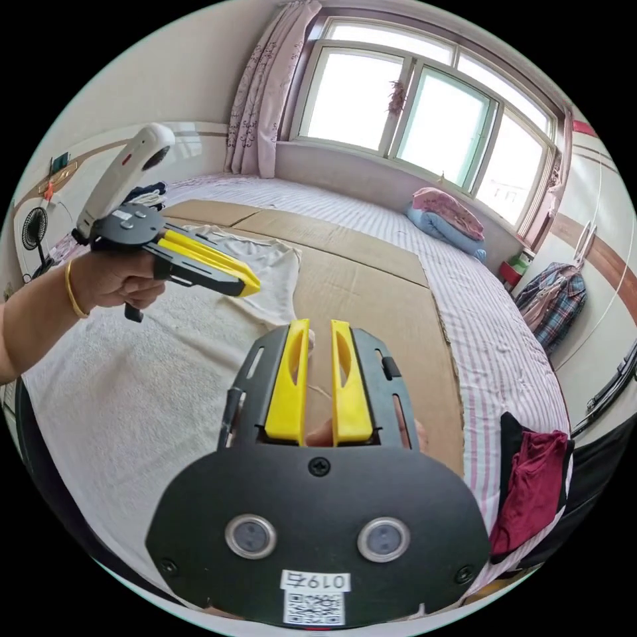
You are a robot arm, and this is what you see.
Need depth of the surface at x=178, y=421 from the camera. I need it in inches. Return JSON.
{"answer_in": 7.9}
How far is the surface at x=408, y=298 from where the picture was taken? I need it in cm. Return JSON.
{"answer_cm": 53.4}
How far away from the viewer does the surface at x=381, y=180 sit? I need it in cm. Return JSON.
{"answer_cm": 172.9}
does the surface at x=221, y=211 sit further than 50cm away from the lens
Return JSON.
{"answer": true}
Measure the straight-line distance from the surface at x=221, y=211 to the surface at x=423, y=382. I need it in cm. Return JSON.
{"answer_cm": 110.8}
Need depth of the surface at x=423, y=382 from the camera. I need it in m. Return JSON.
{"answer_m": 0.330}
